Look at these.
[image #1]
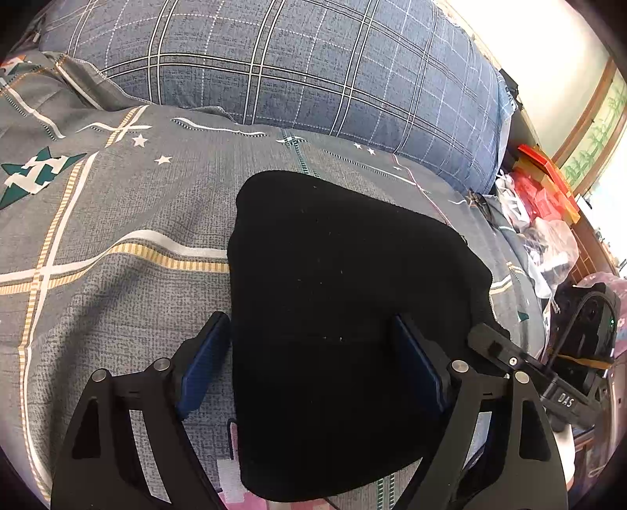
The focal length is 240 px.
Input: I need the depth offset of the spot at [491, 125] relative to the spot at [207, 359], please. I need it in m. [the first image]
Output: 0.395 m
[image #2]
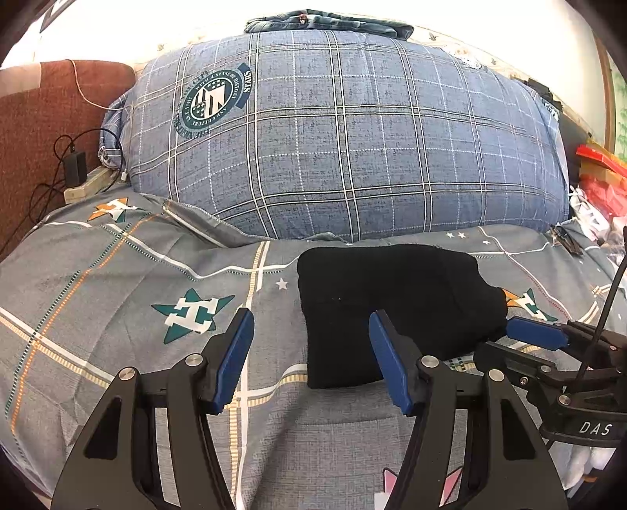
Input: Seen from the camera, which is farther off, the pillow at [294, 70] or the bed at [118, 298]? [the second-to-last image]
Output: the pillow
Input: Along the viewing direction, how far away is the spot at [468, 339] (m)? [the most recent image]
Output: 0.182 m
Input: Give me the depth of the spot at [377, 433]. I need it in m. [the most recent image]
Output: 0.147 m
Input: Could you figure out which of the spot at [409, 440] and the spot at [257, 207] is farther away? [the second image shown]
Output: the spot at [257, 207]
